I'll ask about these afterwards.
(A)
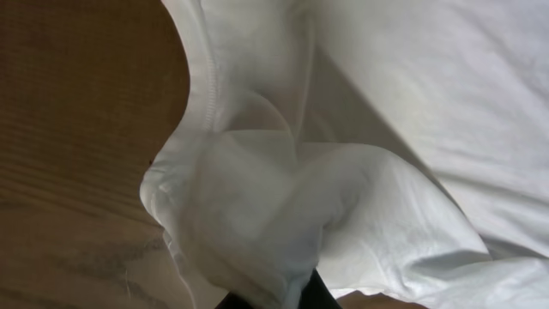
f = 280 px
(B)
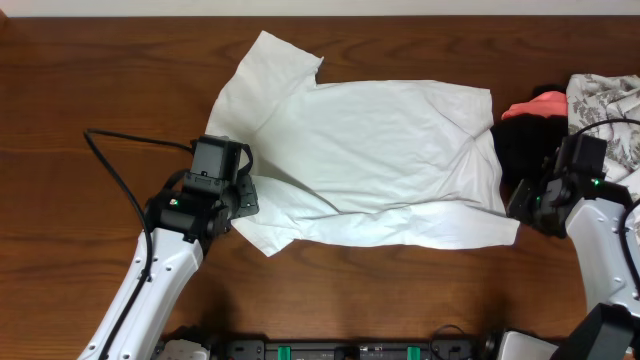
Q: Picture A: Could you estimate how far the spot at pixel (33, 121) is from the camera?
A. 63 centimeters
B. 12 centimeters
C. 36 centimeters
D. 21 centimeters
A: D
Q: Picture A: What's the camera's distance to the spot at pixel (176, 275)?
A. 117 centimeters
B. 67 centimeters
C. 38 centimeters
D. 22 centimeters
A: D
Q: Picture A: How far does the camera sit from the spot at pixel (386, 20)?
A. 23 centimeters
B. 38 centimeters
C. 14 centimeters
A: A
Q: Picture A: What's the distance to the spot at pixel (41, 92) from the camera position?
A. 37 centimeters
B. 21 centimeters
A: B
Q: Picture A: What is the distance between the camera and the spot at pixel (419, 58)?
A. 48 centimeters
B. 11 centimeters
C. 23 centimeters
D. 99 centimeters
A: C
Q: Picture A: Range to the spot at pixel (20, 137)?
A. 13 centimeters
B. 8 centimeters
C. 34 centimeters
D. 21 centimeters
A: D
